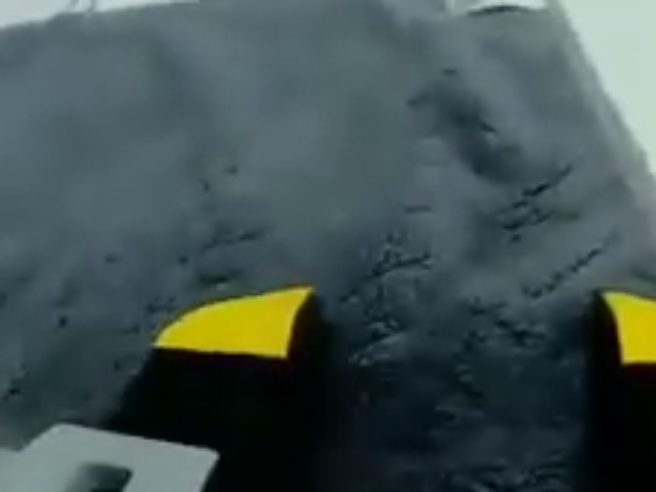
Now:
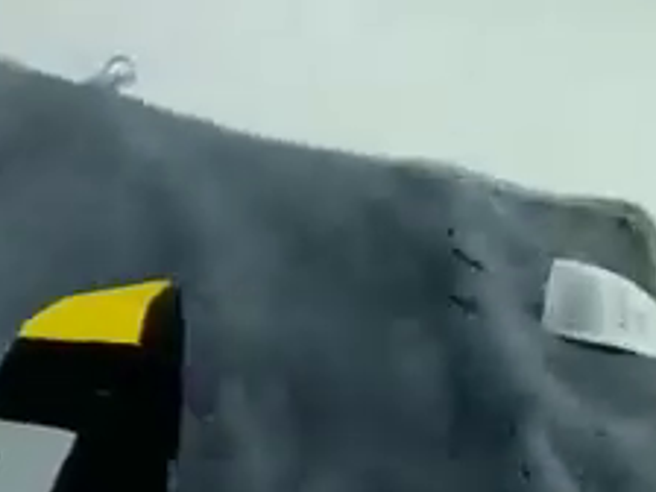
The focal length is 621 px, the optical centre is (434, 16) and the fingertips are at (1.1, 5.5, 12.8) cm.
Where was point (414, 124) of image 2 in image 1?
out of view
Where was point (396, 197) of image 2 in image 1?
out of view
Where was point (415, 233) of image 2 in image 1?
[344, 2]
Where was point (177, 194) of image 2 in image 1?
[152, 33]
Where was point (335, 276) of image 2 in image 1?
[291, 39]
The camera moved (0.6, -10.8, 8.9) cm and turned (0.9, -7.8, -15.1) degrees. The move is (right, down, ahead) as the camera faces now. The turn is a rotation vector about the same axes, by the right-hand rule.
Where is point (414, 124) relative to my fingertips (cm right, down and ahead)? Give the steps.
In image 1: out of view, so can't triangulate
Estimated depth ≈ 37.1 cm
Right of the camera = (x − centre x) × depth ÷ focal length = (414 − 434) × 37.1 ÷ 621 = -1.2 cm
Down from the camera = (y − centre y) × depth ÷ focal length = (124 − 16) × 37.1 ÷ 621 = 6.5 cm
From the fingertips = (right, down, depth) − fingertips = (-1.2, 6.5, 37.1) − (1.1, 5.5, 12.8) = (-2.3, 1.0, 24.3) cm
Between the fingers? no
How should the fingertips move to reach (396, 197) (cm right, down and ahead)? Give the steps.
In image 1: out of view, so can't triangulate
Estimated depth ≈ 28.9 cm
Right of the camera ≈ -1.8 cm
Down from the camera ≈ 8.7 cm
From the fingertips = (right, down, depth) − fingertips = (-1.8, 8.7, 28.9) − (1.1, 5.5, 12.8) = (-2.9, 3.2, 16.1) cm
Between the fingers? no
